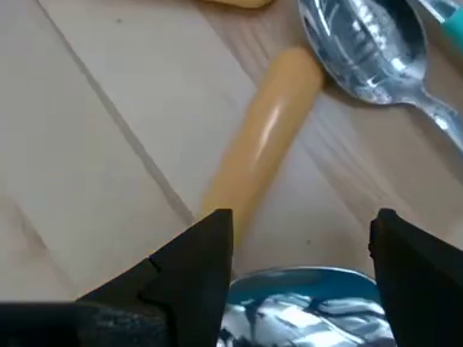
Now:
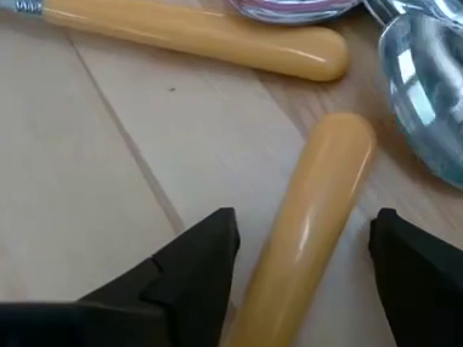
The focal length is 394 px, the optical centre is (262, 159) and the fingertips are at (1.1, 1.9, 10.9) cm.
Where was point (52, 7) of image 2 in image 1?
out of view
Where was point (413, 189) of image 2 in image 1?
[331, 105]
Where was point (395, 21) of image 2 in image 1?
out of view
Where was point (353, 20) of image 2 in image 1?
out of view
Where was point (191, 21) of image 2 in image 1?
out of view
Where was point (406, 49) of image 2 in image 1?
out of view
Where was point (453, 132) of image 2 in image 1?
[353, 49]
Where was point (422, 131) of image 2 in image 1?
[327, 48]
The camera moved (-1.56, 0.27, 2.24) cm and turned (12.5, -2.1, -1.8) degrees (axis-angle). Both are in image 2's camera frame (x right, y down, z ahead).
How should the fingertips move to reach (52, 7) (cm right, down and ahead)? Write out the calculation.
In image 1: out of view, so can't triangulate
Depth by eye ≈ 12.4 cm
Right of the camera = (x − centre x) × depth ÷ focal length = (52 − 262) × 12.4 ÷ 394 = -6.6 cm
Down from the camera = (y − centre y) × depth ÷ focal length = (7 − 159) × 12.4 ÷ 394 = -4.8 cm
Offset = (right, down, depth) − fingertips = (-6.6, -4.8, 12.4) − (1.1, 1.9, 10.9) = (-7.7, -6.7, 1.5) cm
Between the fingers? no
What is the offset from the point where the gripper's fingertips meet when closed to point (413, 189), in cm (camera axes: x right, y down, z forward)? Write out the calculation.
In image 1: (331, 105)
Lens distortion: small
Without the rotation = (331, 105) rotated by (-12.5, 2.1, 1.8) degrees = (346, 194)
Shift in x = 346 − 413 = -67 px
Pixels from centre = 346 − 262 = 84 px
Depth = (focal length × move right − pixels from centre × move ahead) ÷ shift = (394 × (-1.56) − 84 × 2.24) ÷ (-67) = (-614.64 − 188.16) ÷ (-67) = -802.8 ÷ (-67) = 12.0 cm
Right of the camera = (x − centre x) × depth ÷ focal length = (413 − 262) × 12.0 ÷ 394 = 4.6 cm
Down from the camera = (y − centre y) × depth ÷ focal length = (189 − 159) × 12.0 ÷ 394 = 0.9 cm
Offset = (right, down, depth) − fingertips = (4.6, 0.9, 12.0) − (1.1, 1.9, 10.9) = (3.5, -1.0, 1.1) cm
Between the fingers? maybe
